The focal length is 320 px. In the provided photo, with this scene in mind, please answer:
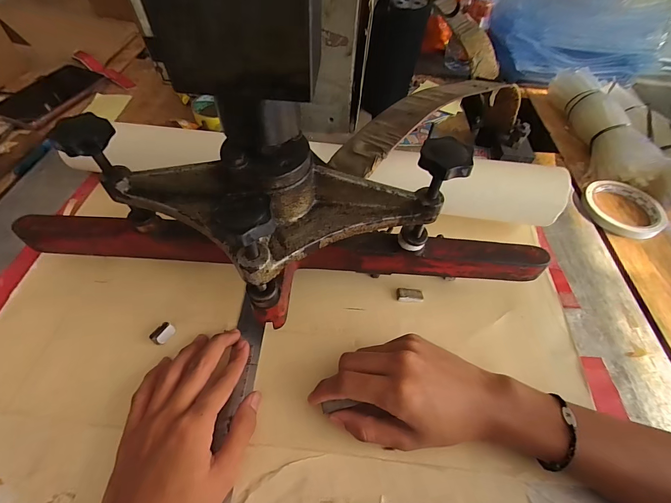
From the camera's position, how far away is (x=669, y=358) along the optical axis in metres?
0.314

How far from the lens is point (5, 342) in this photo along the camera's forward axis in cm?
29.1

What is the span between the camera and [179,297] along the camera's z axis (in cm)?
32.2

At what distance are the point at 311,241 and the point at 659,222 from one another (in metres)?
0.475

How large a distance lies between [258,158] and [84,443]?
0.256 metres

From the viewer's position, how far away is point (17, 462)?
237 millimetres

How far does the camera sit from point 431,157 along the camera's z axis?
20.7 cm

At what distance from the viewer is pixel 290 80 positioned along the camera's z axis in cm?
15.2

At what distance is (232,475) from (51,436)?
5.95 inches

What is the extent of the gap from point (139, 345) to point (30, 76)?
2.047 ft

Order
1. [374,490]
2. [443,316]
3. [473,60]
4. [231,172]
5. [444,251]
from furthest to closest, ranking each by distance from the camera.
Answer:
1. [473,60]
2. [443,316]
3. [444,251]
4. [374,490]
5. [231,172]

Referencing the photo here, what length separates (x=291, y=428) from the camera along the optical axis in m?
0.258

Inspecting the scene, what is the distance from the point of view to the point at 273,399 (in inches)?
10.67

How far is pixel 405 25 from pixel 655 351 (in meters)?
0.484

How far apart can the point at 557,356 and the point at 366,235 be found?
0.217 meters

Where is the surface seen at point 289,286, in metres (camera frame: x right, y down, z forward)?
(-0.041, 0.031, 0.283)

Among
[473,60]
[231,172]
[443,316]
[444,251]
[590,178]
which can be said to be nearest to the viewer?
[231,172]

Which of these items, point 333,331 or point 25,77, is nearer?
point 333,331

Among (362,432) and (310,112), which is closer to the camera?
(362,432)

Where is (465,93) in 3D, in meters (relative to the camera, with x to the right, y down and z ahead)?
(0.143, -0.174, 0.353)

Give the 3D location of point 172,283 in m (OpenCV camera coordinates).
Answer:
(-0.169, 0.033, 0.330)

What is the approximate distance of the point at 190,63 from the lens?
151mm

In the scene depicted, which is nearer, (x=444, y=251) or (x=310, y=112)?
(x=444, y=251)
